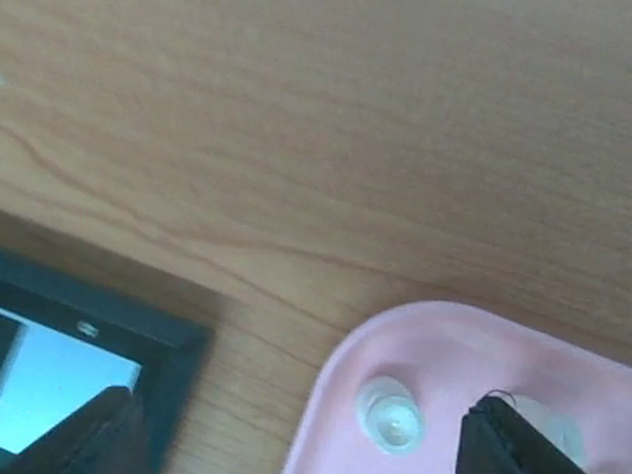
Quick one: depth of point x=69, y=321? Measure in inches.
~6.9 inches.
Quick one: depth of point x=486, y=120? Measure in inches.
~7.8 inches.
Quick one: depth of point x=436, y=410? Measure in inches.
~7.3 inches.
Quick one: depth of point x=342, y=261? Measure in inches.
~7.6 inches.
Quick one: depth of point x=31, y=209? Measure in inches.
~7.7 inches.
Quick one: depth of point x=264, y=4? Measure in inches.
~7.9 inches.
